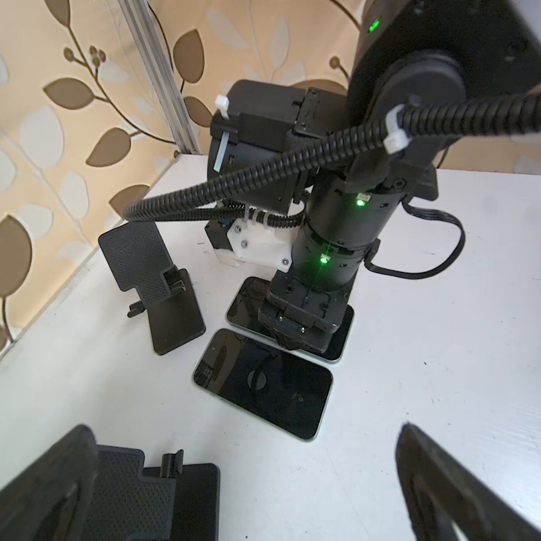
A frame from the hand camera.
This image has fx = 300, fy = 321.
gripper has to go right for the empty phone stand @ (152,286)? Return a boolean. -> false
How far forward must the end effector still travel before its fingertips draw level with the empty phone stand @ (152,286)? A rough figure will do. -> about 254 mm
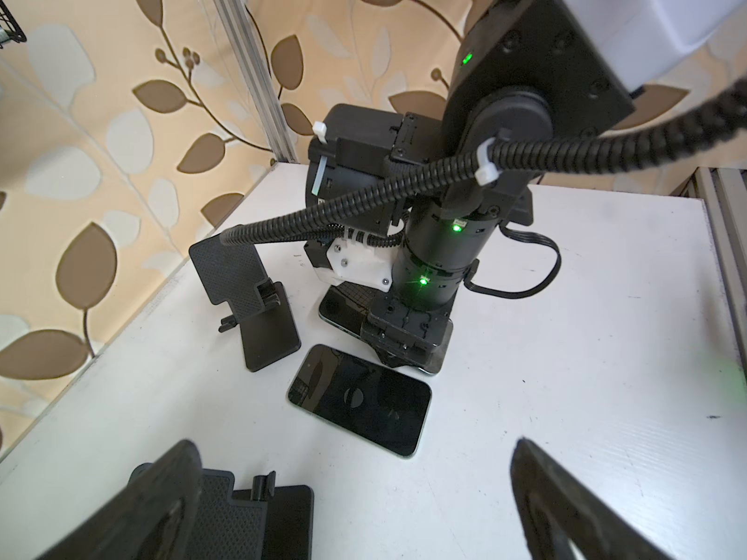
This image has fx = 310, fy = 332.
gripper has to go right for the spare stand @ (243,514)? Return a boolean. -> false
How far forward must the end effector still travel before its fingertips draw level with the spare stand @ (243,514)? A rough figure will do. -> about 72 mm
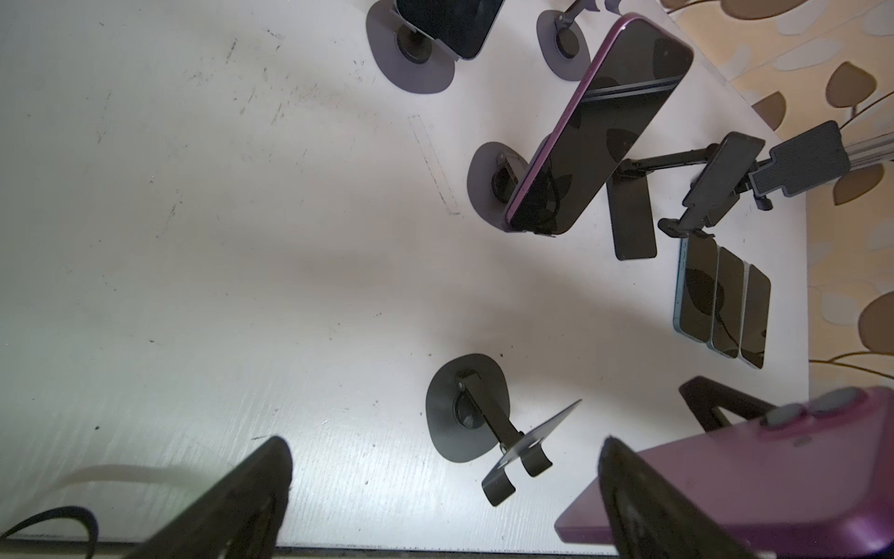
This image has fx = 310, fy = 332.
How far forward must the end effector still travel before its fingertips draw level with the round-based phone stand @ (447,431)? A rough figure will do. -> about 120 mm
